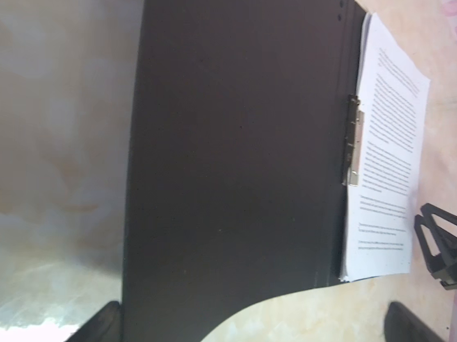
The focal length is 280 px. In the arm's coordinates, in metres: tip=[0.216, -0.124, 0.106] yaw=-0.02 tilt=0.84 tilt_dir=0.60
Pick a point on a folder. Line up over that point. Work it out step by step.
Folder: pixel (230, 128)
Going straight down, the gripper lands at: (140, 250)
Gap right in the image ≈ 0.053 m
Gap up in the image ≈ 0.070 m
Image right, in the arm's axes = (cos(yaw), sin(yaw)) = (cos(-0.02), sin(-0.02)) = (1.000, -0.020)
Image up, in the arm's axes = (-sin(yaw), cos(yaw)) = (0.020, 1.000)
Move = gap right · image right + gap up · image up = 0.053 · (1.000, -0.020) + 0.070 · (0.020, 1.000) = (0.054, 0.069) m
Target = tip + move = (0.216, -0.124) + (0.054, 0.069) = (0.270, -0.055) m
Length of the move = √(0.054² + 0.069²) = 0.088 m
Lined up already (within 0.02 m)? 0.088 ≥ 0.02, so no
